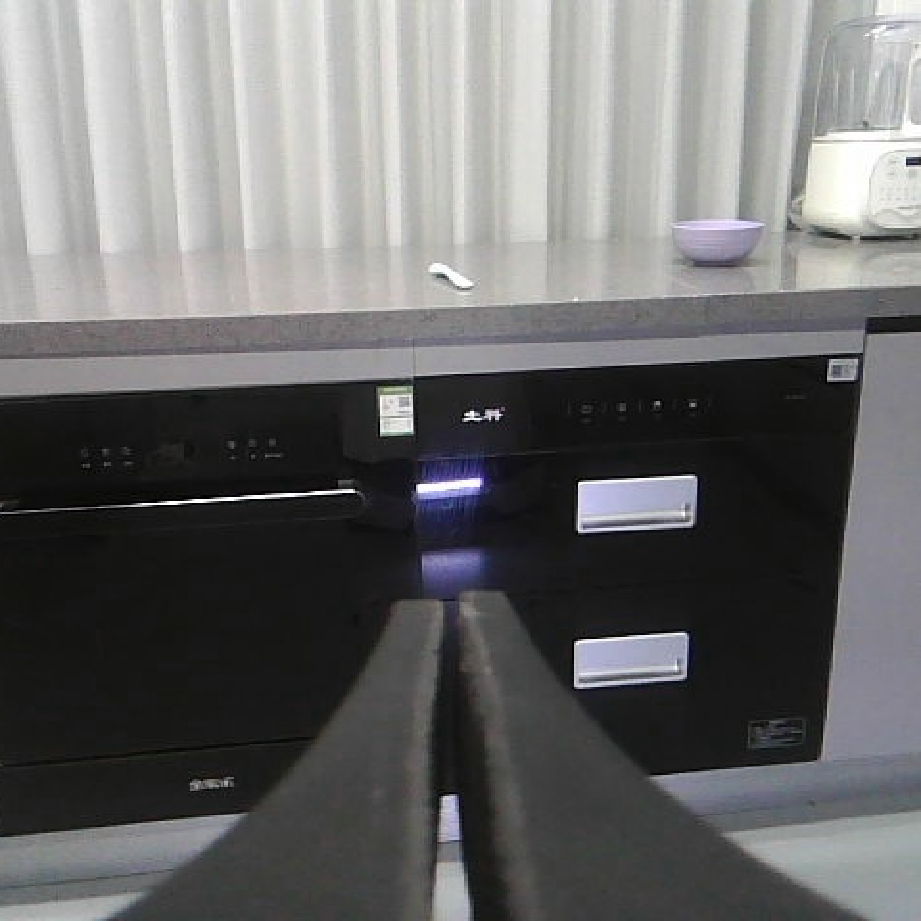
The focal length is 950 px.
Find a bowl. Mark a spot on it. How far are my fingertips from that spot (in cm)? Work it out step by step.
Where the fingertips would meet: at (446, 657), depth: about 12.0 cm
Bowl: at (722, 240), depth: about 136.9 cm
Ahead = object depth - fingertip depth = 136.9 - 12.0 = 124.9 cm
Right of the fingertips: about 39.8 cm
Down from the fingertips: about -28.8 cm
Distance = sqrt(ahead^2 + right^2 + down^2) = sqrt(124.9^2 + 39.8^2 + (-28.8)^2) = 134.2 cm
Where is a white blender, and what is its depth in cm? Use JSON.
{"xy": [875, 171], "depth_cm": 159.5}
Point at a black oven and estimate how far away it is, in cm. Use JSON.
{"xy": [177, 566], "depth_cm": 120.5}
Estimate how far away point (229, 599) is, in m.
1.23
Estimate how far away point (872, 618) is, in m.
1.37
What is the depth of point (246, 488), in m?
1.20
